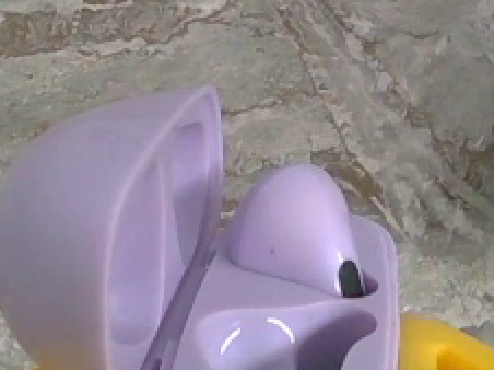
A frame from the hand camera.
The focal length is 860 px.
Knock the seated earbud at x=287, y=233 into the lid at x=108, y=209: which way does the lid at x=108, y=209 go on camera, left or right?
left
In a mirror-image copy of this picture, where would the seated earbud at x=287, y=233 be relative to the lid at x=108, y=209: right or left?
left
